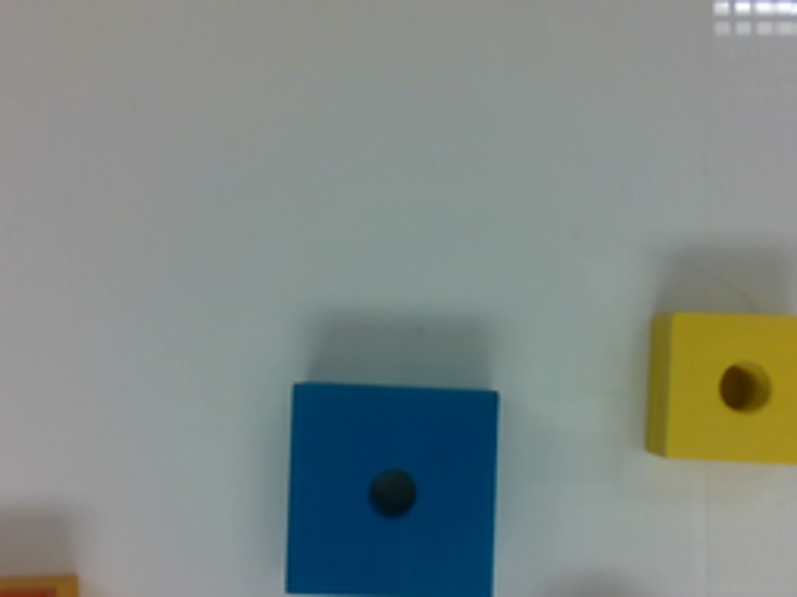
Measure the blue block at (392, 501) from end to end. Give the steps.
Real size ≈ 6.8 cm
Endpoints: (389, 594), (396, 388)
Size in the image = √((396 − 389)² + (594 − 388)²) = 206 px
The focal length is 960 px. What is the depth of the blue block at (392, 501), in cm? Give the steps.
Depth = focal length × real size ÷ size in the image = 960 × 6.8 ÷ 206 = 31.7 cm
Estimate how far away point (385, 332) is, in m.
0.347
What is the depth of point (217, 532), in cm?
34.6
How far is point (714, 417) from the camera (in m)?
0.320
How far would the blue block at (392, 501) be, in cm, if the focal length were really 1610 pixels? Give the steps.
Depth = focal length × real size ÷ size in the image = 1610 × 6.8 ÷ 206 = 53.1 cm
